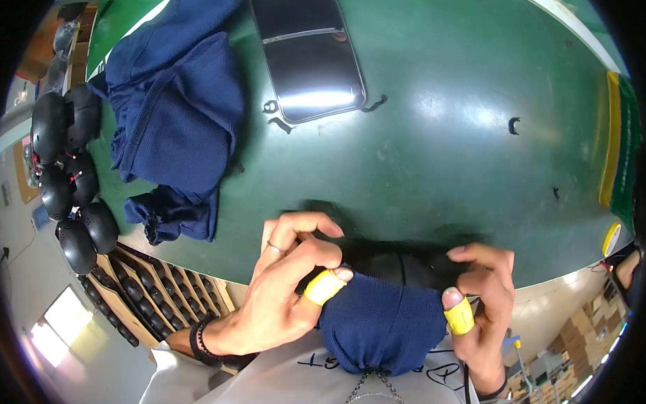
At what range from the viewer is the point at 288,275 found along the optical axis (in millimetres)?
153

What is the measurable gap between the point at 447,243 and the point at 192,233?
308 millimetres

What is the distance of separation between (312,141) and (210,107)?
93 millimetres

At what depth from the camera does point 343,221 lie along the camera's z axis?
8.55 inches

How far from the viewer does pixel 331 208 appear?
214mm

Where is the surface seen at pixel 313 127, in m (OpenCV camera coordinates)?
(-0.008, -0.064, 0.179)

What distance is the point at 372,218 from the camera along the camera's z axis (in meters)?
0.207

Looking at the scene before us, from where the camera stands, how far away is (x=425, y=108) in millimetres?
313

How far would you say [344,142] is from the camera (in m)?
0.180

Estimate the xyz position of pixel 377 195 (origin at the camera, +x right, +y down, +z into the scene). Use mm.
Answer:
(50, -6, 195)

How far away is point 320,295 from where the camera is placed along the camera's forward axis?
0.171m

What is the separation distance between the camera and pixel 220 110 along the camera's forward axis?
0.148 metres

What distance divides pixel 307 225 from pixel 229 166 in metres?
0.108

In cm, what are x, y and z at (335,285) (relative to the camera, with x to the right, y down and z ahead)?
(1.0, 6.9, 17.1)

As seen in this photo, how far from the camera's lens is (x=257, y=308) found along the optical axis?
0.160 metres
